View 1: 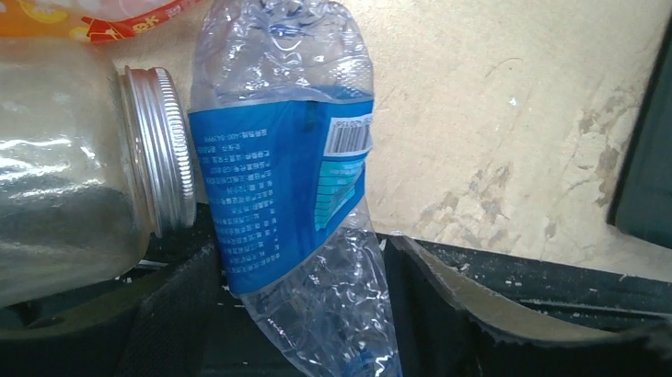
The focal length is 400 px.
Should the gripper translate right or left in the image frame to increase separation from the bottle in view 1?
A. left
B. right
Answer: B.
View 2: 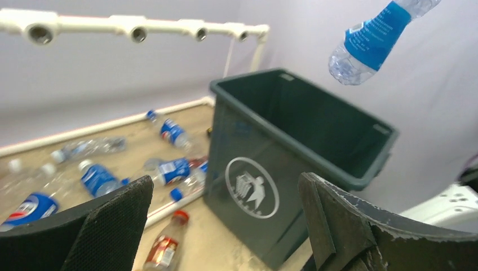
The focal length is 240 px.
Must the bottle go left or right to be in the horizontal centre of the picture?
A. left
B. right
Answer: B.
